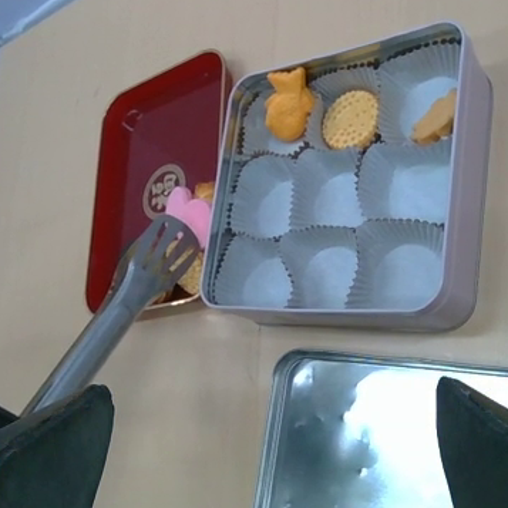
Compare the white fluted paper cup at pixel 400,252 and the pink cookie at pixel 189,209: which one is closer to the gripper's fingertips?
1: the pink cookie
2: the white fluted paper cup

2

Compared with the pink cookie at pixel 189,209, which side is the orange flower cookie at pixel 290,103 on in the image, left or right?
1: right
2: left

1

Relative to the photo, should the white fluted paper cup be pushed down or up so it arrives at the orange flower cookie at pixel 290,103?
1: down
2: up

2

